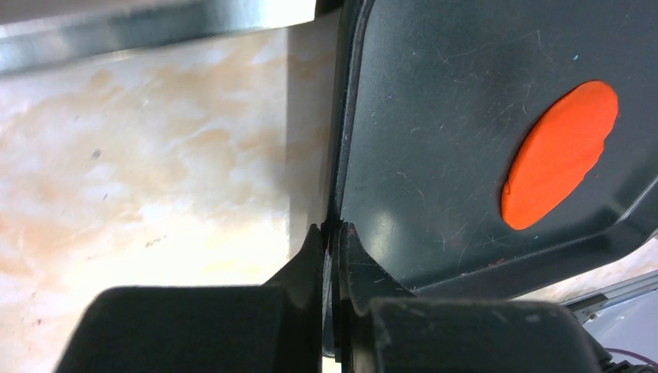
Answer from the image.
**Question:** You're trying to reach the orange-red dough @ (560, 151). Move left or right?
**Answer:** right

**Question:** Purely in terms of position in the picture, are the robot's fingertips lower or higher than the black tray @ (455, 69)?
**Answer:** lower

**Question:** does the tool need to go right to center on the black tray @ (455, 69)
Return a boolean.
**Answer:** true

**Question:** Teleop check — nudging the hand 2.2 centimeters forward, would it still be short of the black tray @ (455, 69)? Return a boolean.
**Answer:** true

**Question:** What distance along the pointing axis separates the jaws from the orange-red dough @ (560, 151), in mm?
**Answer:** ~68 millimeters

